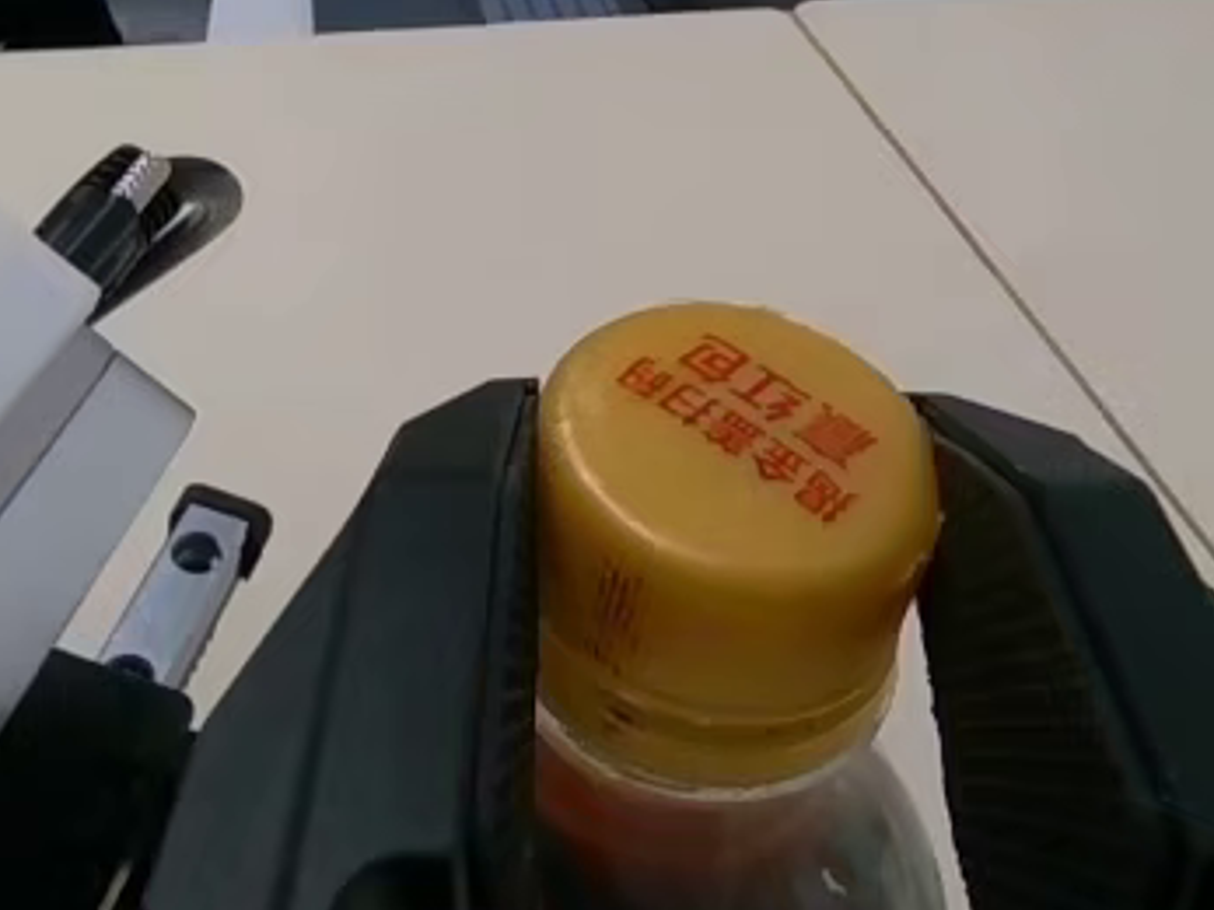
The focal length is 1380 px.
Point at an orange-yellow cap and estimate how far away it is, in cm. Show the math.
Location: (732, 474)
Opposite edges: (739, 309), (739, 785)
Span in the image = 785 − 309 = 476 px
Physical span ≈ 3.2 cm
Depth = focal length × physical span / span in the image = 1380 × 3.2 / 476 = 9.3 cm
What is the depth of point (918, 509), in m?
0.085
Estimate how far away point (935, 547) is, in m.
0.087
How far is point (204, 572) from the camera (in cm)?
17.7
